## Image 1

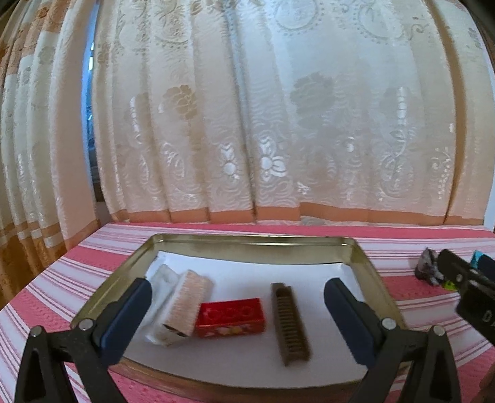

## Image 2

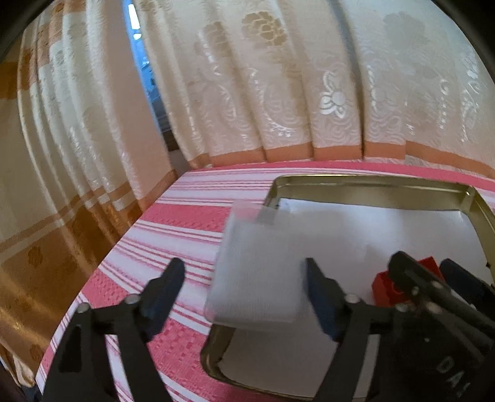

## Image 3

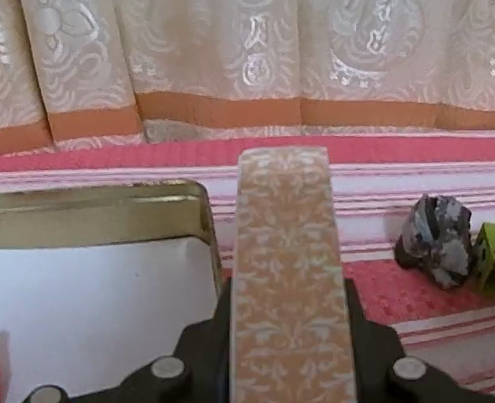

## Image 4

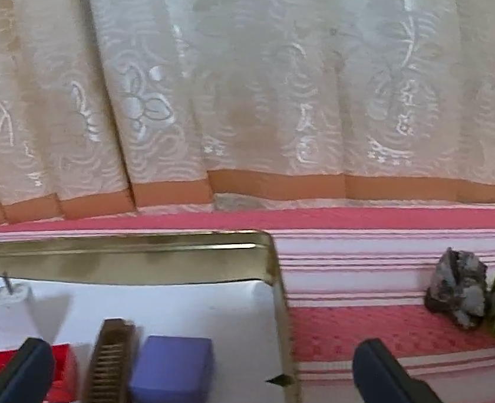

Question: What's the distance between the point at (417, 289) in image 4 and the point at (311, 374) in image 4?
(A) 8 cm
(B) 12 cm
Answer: B

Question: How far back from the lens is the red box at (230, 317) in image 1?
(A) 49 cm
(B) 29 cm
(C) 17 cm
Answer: C

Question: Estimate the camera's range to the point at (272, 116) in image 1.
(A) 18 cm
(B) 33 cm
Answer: B

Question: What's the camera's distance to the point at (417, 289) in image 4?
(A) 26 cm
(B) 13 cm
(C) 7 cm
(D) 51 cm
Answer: A

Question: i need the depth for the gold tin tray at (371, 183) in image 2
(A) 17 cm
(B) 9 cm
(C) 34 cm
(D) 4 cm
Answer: A

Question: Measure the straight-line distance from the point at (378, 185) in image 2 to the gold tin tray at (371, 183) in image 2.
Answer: 1 cm.

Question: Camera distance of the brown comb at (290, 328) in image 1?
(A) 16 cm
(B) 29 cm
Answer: A

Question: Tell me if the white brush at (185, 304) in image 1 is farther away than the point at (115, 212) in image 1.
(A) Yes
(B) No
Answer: B

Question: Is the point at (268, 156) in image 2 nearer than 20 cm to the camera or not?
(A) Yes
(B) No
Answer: B

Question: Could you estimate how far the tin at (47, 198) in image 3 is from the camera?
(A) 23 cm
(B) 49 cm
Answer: A

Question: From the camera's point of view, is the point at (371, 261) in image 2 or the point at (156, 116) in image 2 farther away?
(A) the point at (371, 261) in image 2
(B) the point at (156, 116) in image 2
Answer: B

